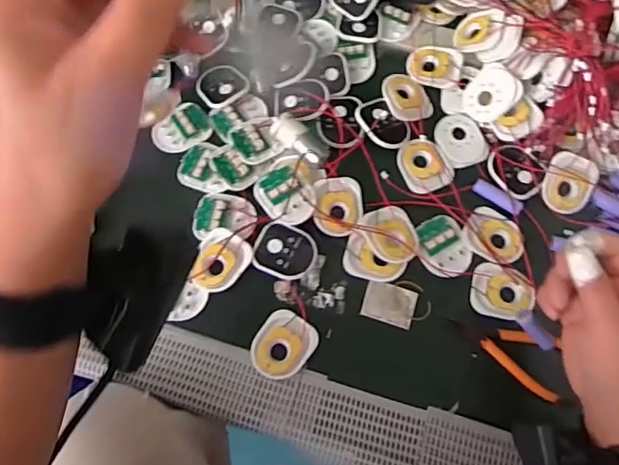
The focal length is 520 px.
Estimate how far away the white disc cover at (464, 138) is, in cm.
55.0
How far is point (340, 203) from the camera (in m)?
0.509
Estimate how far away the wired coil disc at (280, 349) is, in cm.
46.6
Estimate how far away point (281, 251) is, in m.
0.490
